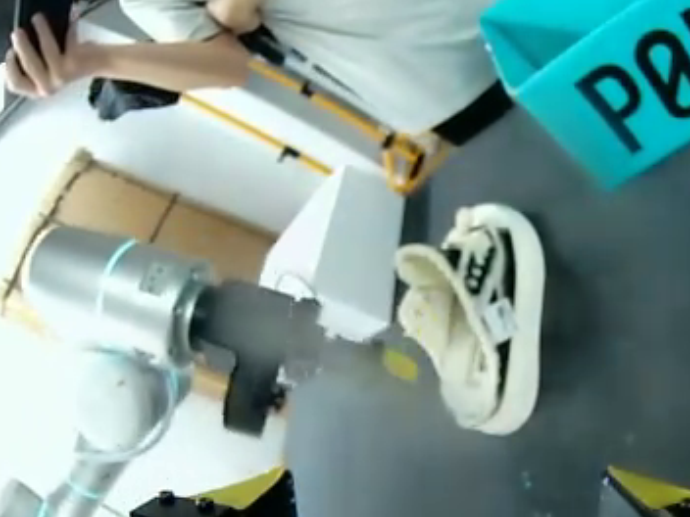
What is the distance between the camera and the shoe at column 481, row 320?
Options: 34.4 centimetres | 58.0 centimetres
34.4 centimetres
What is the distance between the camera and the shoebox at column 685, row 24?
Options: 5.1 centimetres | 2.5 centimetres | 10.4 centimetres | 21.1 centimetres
21.1 centimetres
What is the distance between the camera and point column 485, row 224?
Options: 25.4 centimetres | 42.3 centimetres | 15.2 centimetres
42.3 centimetres
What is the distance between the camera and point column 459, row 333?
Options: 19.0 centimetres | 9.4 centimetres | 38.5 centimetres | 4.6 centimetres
38.5 centimetres
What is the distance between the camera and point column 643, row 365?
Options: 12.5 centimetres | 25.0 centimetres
25.0 centimetres
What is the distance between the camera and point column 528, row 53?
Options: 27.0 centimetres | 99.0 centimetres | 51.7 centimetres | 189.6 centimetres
51.7 centimetres
